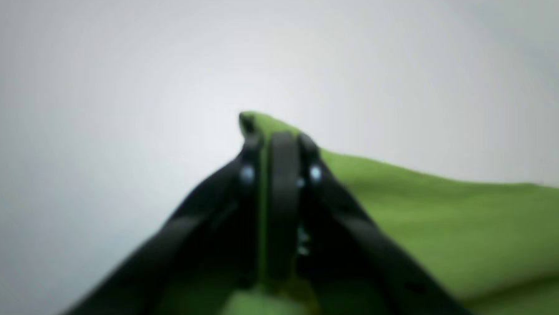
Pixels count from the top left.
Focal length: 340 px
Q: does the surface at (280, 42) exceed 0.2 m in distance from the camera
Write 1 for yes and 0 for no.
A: 0
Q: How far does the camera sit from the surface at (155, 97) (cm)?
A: 14.3
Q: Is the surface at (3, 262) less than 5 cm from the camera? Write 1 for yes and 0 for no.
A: 0
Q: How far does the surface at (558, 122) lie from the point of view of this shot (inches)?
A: 6.9
